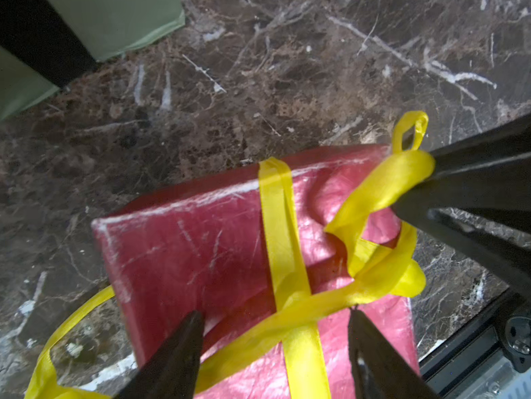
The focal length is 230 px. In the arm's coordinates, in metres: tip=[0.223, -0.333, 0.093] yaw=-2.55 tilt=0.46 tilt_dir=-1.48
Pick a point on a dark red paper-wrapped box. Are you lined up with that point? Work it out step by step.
Dark red paper-wrapped box: at (183, 243)
Going straight down, the gripper lands at: (274, 324)
Error right in the image ≈ -0.035 m
Error up in the image ≈ 0.033 m
Image right, in the arm's axes = (cos(yaw), sin(yaw)) = (cos(-2.55), sin(-2.55)) = (-0.830, -0.558)
Image up, in the arm's axes = (-sin(yaw), cos(yaw)) = (0.558, -0.830)
Move = error right × image right + error up × image up = -0.035 × (-0.830, -0.558) + 0.033 × (0.558, -0.830) = (0.047, -0.008) m
New position = tip + move = (0.223, -0.333) + (0.047, -0.008) = (0.270, -0.341) m
Length of the move = √(0.047² + (-0.008)²) = 0.048 m
Lined up (within 0.02 m)? 0.048 ≥ 0.02, so no
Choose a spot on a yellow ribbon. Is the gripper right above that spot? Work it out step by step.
Yellow ribbon: at (384, 270)
Going straight down, the gripper lands at: (274, 324)
Error right in the image ≈ 0.046 m
Error up in the image ≈ 0.021 m
Image right, in the arm's axes = (cos(yaw), sin(yaw)) = (cos(-2.55), sin(-2.55)) = (-0.830, -0.558)
Image up, in the arm's axes = (-sin(yaw), cos(yaw)) = (0.558, -0.830)
Move = error right × image right + error up × image up = 0.046 × (-0.830, -0.558) + 0.021 × (0.558, -0.830) = (-0.026, -0.043) m
New position = tip + move = (0.223, -0.333) + (-0.026, -0.043) = (0.197, -0.376) m
Length of the move = √((-0.026)² + (-0.043)²) = 0.050 m
Lined up (within 0.02 m)? 0.050 ≥ 0.02, so no
